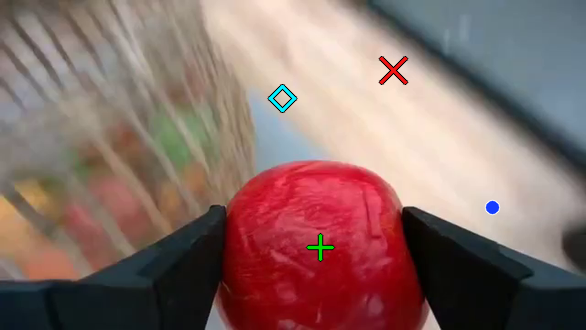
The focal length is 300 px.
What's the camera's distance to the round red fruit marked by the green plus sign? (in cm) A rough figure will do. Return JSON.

{"result_cm": 9}

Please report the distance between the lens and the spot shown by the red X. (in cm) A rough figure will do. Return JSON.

{"result_cm": 43}

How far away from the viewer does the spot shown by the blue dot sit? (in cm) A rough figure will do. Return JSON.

{"result_cm": 34}

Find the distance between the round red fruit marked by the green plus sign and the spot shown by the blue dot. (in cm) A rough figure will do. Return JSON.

{"result_cm": 34}

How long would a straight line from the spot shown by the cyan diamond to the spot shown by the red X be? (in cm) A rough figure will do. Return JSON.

{"result_cm": 17}

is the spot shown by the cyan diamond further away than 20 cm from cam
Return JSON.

{"result": true}

